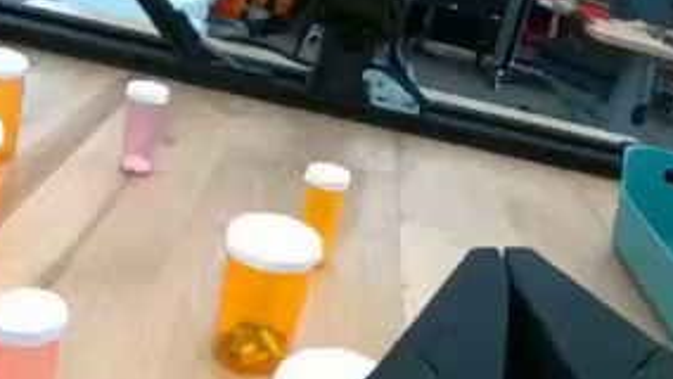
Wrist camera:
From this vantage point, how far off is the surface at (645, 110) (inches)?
115.6 in
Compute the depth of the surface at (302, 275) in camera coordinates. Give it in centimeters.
36.2 cm
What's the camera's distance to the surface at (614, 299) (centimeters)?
52.5 cm
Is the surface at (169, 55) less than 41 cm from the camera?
no
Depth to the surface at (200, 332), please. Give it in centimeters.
40.3 cm
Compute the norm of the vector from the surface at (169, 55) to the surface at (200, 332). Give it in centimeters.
41.7 cm
